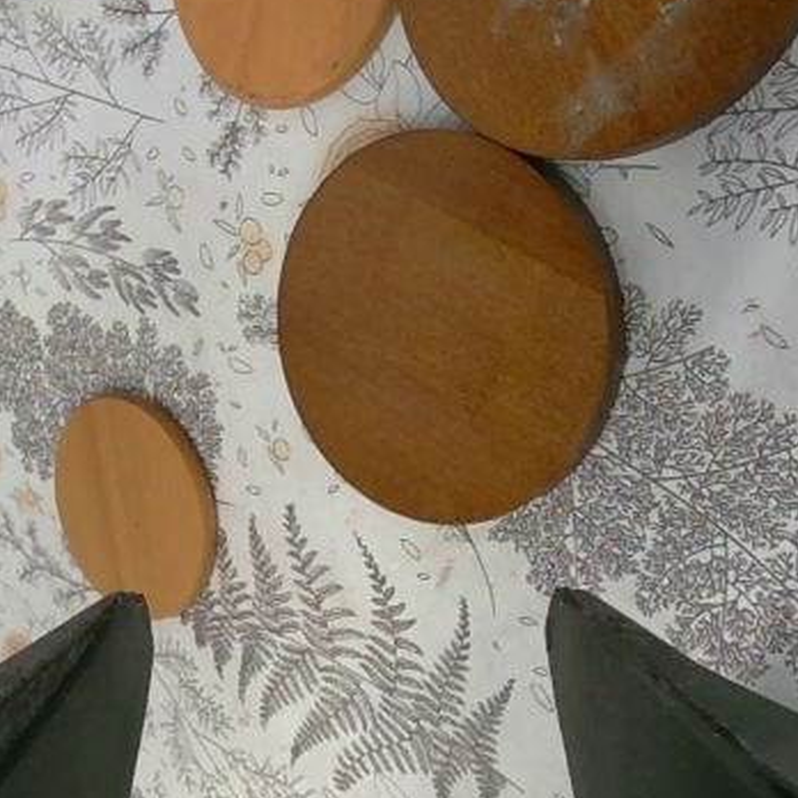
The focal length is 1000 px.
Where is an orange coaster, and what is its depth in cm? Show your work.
Position in the image: (131, 478)
Opposite edges: (108, 395), (163, 615)
Span in the image = sqrt((163 - 108)**2 + (615 - 395)**2) = 227 px
Real span ~ 8.7 cm
Distance = focal length * real span / span in the image = 1000 * 8.7 / 227 = 38.3 cm
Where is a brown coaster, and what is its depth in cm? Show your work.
Position in the image: (448, 313)
Opposite edges: (451, 131), (451, 521)
Span in the image = 521 - 131 = 390 px
Real span ~ 10.6 cm
Distance = focal length * real span / span in the image = 1000 * 10.6 / 390 = 27.2 cm
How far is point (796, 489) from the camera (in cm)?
23.5
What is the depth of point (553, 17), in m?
0.23
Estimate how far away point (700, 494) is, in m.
0.25
